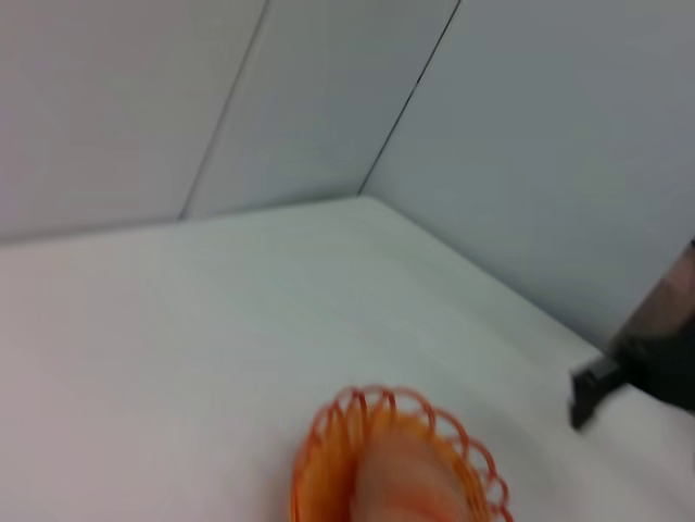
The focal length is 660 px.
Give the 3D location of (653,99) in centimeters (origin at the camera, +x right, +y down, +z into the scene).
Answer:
(35.1, -18.5, 75.0)

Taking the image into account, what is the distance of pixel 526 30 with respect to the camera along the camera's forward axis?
31.48 inches

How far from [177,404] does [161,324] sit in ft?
0.25

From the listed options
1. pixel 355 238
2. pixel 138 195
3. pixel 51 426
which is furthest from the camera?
pixel 355 238

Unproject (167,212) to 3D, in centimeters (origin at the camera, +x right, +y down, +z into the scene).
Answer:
(-15.2, -4.5, 58.6)

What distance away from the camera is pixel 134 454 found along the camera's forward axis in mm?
353

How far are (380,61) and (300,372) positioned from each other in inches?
16.10

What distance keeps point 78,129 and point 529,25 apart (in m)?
0.57

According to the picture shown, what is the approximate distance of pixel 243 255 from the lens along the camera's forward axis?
1.983 ft

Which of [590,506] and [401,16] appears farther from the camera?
[401,16]

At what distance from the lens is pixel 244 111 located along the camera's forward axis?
58.7 centimetres

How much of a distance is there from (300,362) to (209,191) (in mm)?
207

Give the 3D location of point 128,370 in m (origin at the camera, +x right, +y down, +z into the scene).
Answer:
(-0.129, 0.065, 0.406)

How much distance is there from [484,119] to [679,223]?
25.9 cm

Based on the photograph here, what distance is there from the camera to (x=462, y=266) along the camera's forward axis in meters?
0.85

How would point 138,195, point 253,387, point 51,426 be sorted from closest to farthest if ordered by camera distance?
point 51,426, point 253,387, point 138,195

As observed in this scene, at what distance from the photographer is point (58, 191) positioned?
18.25 inches

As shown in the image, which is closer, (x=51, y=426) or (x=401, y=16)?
(x=51, y=426)

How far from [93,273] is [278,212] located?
0.933 ft

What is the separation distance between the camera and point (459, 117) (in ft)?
2.82

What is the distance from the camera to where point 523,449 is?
536 mm

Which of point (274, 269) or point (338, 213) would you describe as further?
point (338, 213)

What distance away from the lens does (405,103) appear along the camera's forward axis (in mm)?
886
